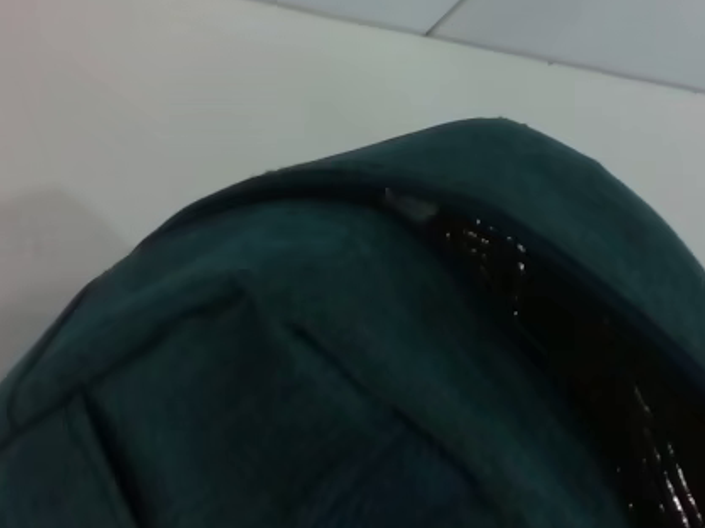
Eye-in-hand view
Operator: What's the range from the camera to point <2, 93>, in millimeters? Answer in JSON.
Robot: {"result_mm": 349}
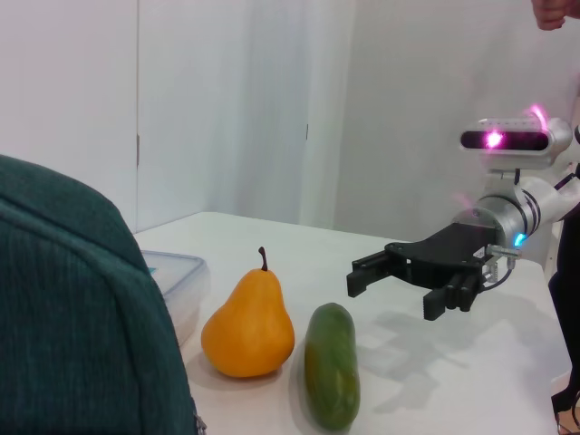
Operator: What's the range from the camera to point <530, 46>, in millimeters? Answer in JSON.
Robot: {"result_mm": 1511}
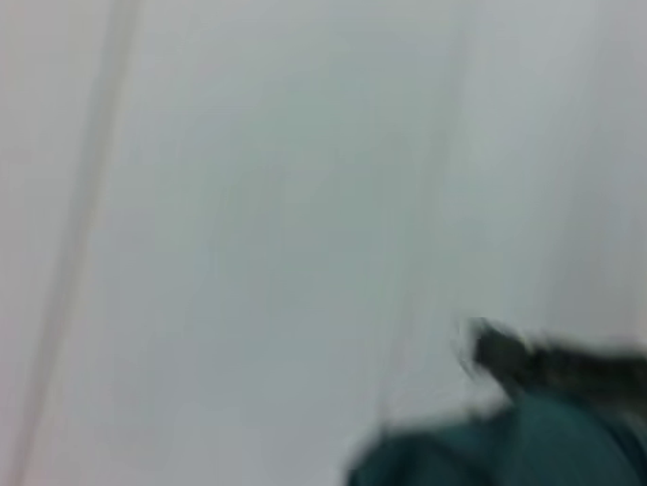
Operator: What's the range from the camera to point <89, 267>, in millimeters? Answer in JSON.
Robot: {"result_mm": 511}
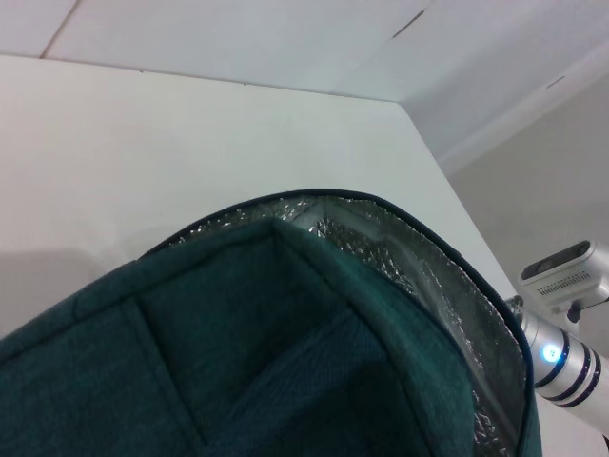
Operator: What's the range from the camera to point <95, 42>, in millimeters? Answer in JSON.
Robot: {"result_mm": 424}
